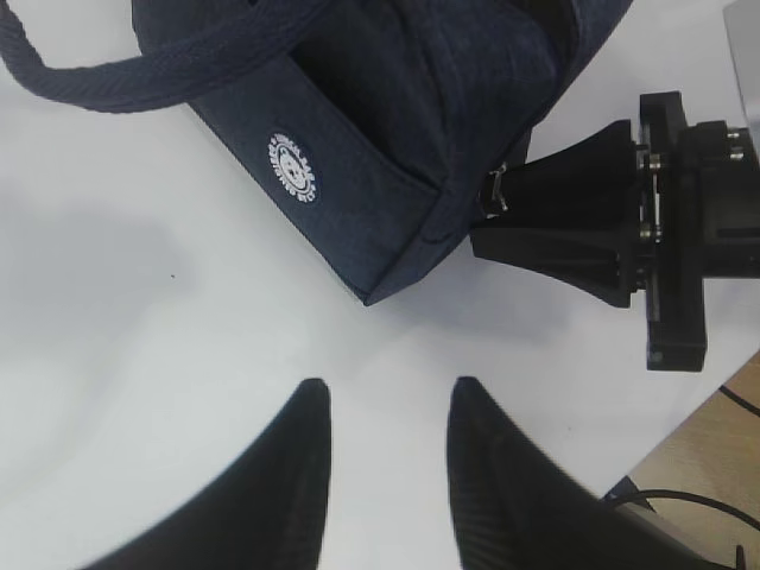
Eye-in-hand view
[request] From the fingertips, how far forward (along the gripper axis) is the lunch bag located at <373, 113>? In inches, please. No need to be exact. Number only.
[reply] 4
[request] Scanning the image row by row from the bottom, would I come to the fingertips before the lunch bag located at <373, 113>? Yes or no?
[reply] yes
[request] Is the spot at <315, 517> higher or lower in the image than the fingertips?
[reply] lower
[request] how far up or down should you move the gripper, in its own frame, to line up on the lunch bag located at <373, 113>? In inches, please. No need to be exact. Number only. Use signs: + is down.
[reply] -2
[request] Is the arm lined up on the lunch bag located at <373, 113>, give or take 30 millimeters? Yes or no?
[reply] no
